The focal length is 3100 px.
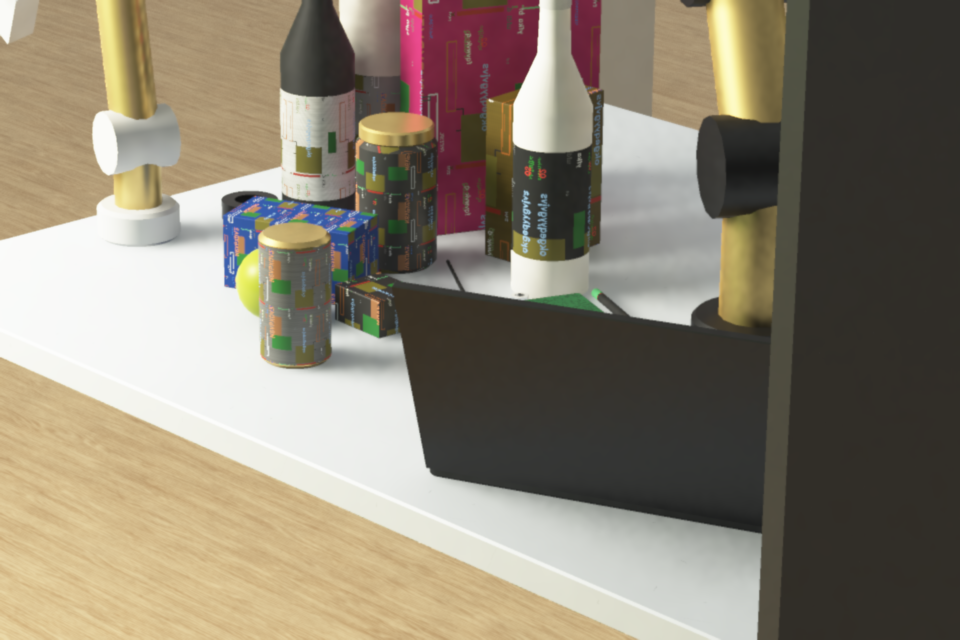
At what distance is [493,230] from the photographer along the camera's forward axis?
3.12 metres

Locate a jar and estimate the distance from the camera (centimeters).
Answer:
(399,188), 304.3 centimeters

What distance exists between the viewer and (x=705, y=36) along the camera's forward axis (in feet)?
24.02

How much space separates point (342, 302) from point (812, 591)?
79.6 cm

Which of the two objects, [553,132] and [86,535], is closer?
[553,132]

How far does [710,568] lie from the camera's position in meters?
2.43

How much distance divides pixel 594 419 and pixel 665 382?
0.275 ft

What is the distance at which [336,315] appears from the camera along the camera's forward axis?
295.0 centimetres

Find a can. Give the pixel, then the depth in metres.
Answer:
(295, 295), 2.802 metres

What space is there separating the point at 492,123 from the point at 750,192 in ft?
1.26

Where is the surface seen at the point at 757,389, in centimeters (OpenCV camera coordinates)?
(21.5, 5.4, 239.5)

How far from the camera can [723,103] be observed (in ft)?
9.26

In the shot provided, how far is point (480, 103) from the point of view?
3.16 metres

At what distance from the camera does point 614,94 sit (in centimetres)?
552.9

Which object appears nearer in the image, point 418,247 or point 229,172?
point 418,247

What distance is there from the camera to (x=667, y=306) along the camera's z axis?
3.00 m

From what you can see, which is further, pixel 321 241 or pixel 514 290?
pixel 514 290

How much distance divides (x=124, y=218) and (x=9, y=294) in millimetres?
176

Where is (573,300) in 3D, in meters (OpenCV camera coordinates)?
(0.088, -0.018, 2.917)
